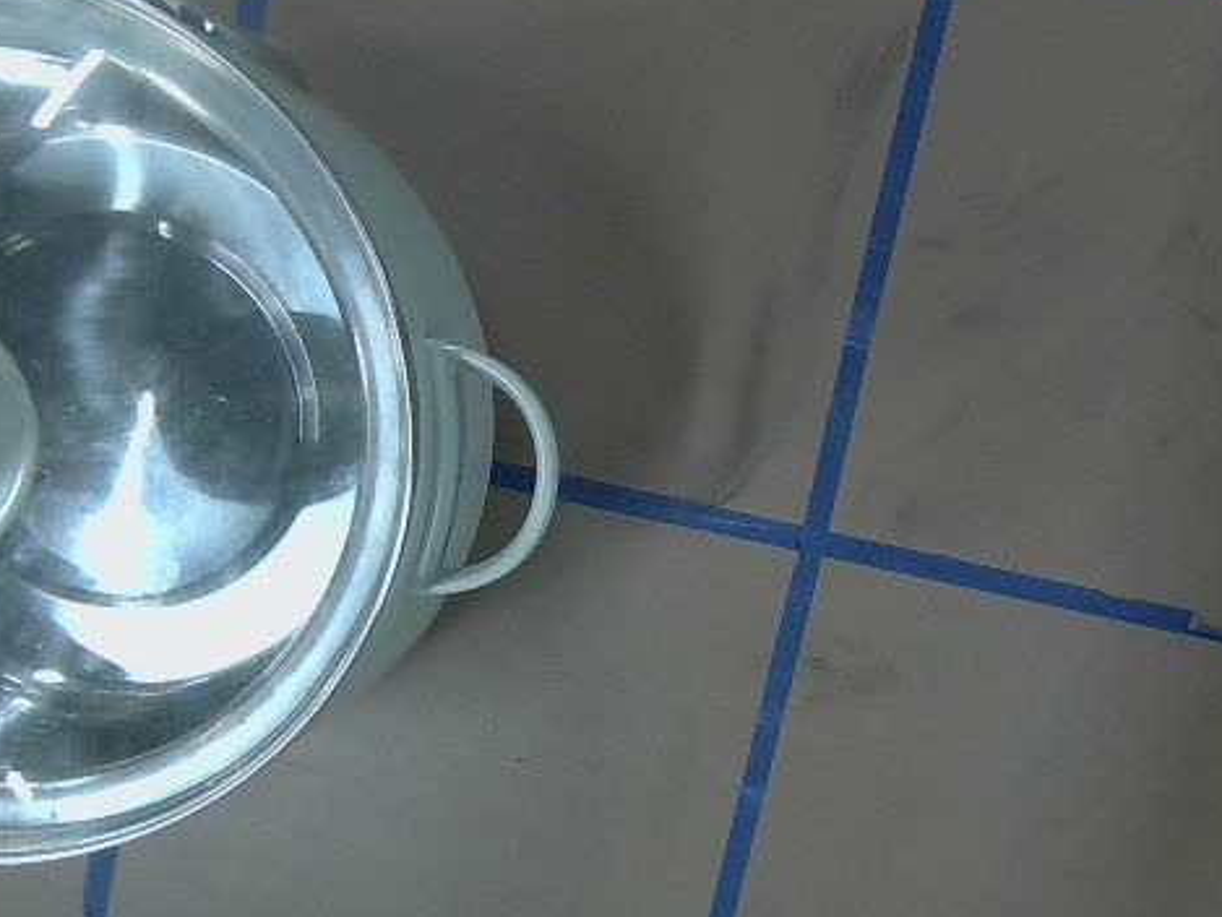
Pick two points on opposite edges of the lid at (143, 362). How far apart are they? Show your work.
Real span: about 22.1 cm
Edge pixels: (143, 3), (143, 829)
Apparent span = 829 - 3 = 826 px
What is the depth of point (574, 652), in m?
0.466
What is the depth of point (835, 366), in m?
0.456
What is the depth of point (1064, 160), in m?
0.450
